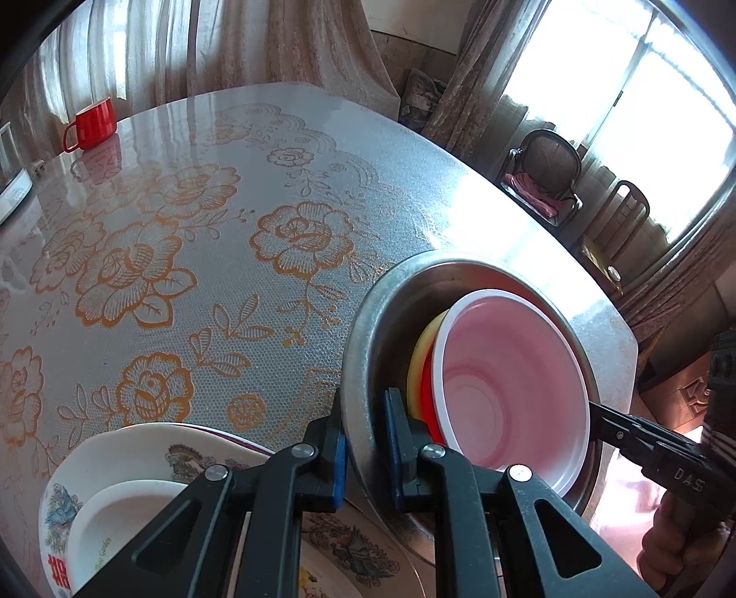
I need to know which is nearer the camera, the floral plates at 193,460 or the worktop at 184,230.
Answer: floral plates
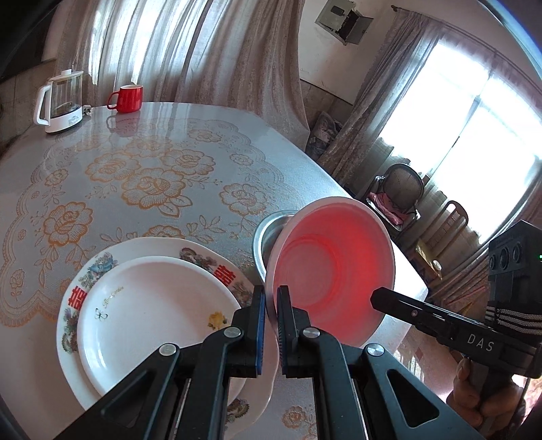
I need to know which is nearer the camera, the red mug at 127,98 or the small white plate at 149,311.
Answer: small white plate
